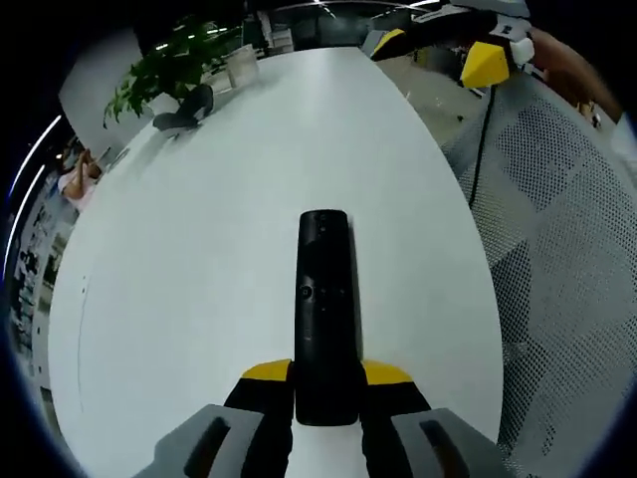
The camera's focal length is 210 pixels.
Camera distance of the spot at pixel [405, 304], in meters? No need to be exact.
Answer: I'd say 0.15 metres.
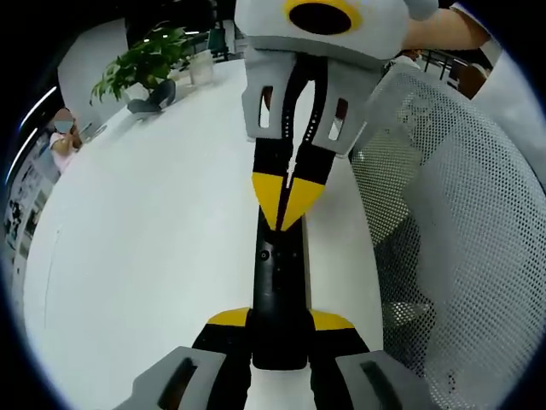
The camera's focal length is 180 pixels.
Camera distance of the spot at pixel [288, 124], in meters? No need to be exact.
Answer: I'd say 0.11 metres.
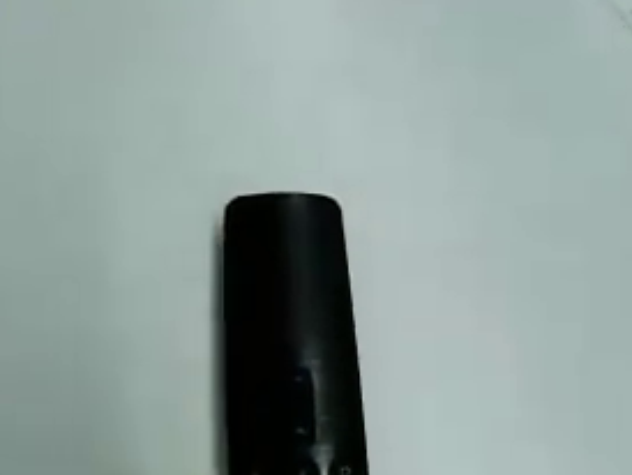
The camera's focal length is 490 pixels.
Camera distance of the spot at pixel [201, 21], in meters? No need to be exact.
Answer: I'd say 0.21 metres.
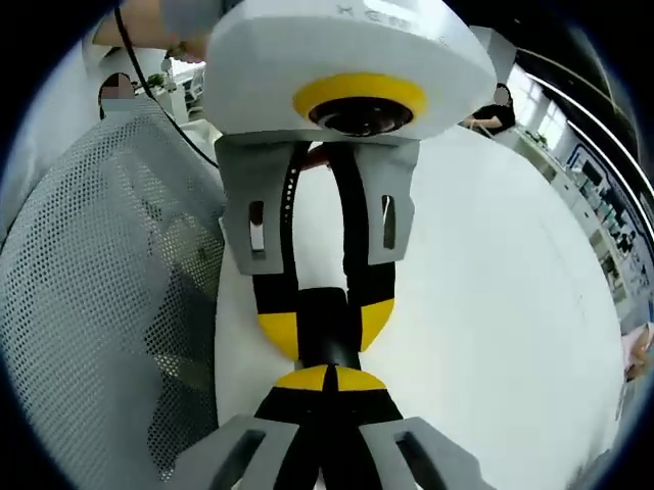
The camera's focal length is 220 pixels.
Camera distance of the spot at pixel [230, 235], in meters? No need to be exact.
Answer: I'd say 0.10 metres.
